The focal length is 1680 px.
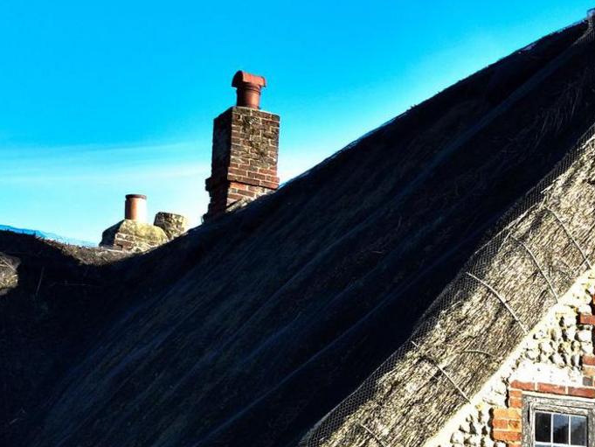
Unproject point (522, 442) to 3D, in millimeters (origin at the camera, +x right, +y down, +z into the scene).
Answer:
(1551, 1509, 11520)

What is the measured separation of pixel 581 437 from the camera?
11.8 meters

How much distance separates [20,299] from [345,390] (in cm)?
1218

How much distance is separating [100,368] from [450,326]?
8.79 metres

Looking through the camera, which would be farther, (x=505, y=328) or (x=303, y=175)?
(x=303, y=175)

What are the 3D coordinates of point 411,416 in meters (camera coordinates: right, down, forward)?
(0.74, 1.26, 10.95)

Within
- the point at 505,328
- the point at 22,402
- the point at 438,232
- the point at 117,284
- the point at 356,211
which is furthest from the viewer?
the point at 117,284

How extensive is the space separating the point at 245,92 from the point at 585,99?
1237 centimetres

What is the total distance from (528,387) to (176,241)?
500 inches

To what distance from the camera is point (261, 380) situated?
44.1ft

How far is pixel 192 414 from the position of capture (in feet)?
46.8

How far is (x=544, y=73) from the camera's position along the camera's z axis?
51.6 feet

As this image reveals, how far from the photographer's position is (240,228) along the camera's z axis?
21255 millimetres

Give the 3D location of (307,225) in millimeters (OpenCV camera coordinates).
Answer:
(118, 19, 18426)

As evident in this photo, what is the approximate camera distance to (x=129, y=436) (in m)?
15.3

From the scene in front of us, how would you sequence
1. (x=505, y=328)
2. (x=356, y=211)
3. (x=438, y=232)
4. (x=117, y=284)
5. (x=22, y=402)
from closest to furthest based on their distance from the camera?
(x=505, y=328)
(x=438, y=232)
(x=356, y=211)
(x=22, y=402)
(x=117, y=284)

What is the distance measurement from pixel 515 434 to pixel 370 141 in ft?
27.1

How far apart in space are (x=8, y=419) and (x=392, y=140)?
5533mm

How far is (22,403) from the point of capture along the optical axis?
2033cm

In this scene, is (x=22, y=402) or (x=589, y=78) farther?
(x=22, y=402)

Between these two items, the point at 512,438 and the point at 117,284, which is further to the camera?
the point at 117,284

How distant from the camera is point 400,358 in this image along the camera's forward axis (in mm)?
11026

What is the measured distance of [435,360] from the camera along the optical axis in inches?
438
